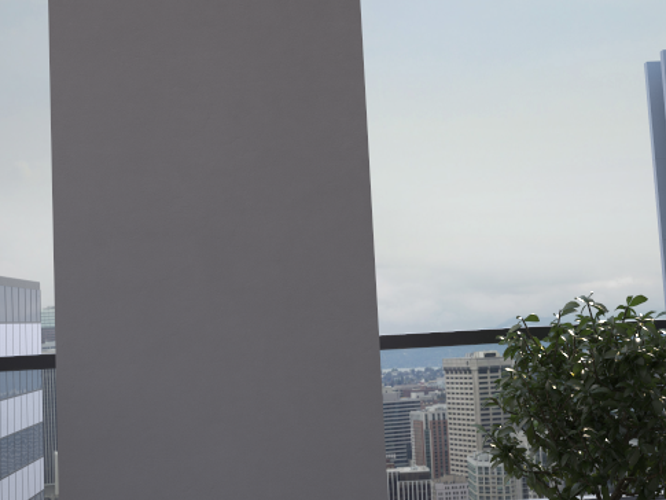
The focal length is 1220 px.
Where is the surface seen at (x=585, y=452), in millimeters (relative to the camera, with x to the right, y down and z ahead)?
(738, 588, 3593)

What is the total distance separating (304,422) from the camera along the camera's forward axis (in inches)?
150

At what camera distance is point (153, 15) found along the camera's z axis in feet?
12.7

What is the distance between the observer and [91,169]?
384 centimetres

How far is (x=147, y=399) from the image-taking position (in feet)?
12.5

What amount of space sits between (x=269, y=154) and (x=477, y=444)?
1.22 m

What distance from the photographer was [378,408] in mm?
3829

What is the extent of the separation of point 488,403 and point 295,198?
0.88m

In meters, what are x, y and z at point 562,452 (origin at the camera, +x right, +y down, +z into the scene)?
(0.66, 0.58, 3.54)

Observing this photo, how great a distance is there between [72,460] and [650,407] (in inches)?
68.7

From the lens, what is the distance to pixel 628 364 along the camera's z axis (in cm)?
345

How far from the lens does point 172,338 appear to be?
3.82 metres

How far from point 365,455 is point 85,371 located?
2.95 feet

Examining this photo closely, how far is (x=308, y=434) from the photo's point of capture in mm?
3818

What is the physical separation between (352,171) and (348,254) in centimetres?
27

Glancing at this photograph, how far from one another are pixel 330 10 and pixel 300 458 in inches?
55.8

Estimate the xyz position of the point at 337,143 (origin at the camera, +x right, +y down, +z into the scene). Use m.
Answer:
(0.01, -0.34, 3.87)

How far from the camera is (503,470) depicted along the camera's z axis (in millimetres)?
4177
